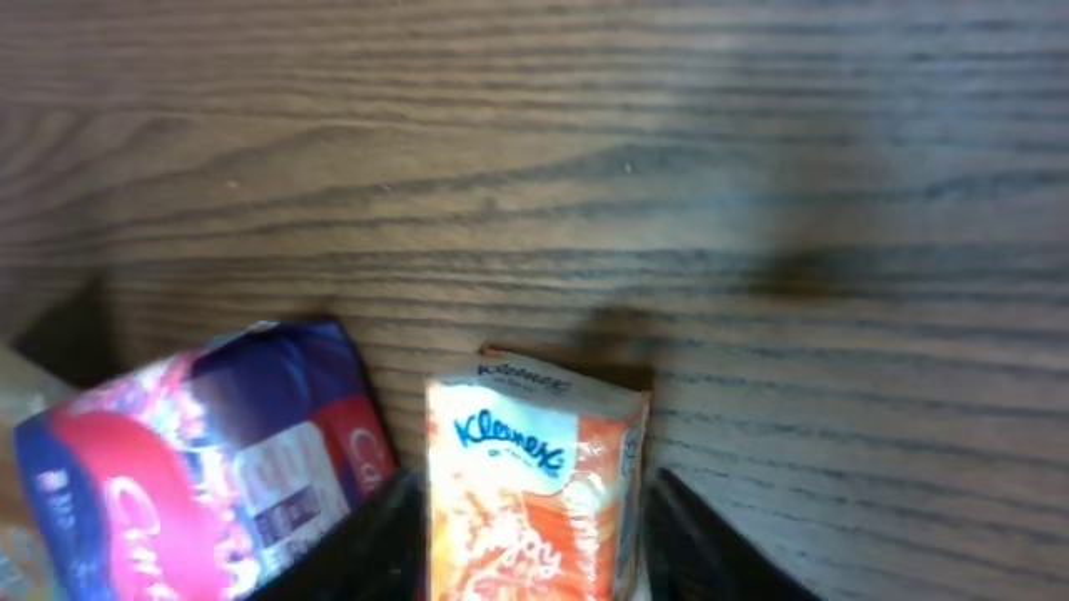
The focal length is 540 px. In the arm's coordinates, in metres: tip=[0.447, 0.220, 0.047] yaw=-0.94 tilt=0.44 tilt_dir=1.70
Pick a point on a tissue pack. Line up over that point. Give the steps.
Tissue pack: pixel (533, 491)
Going straight down, the gripper lands at: (574, 434)
Error right in the picture ~ -0.009 m
Error up in the picture ~ -0.016 m
Picture right, in the arm's axes = (cos(yaw), sin(yaw)) = (cos(-0.94), sin(-0.94)) = (0.590, -0.808)
Picture up, in the arm's axes = (-sin(yaw), cos(yaw)) = (0.808, 0.590)
Move = error right * picture right + error up * picture up = -0.009 * (0.590, -0.808) + (-0.016) * (0.808, 0.590) = (-0.018, -0.002) m
New position = tip + move = (0.447, 0.220) + (-0.018, -0.002) = (0.429, 0.218) m
Distance to move = sqrt((-0.018)**2 + (-0.002)**2) = 0.018 m
Lined up before the move (within 0.02 m)? 0.018 < 0.02, so yes
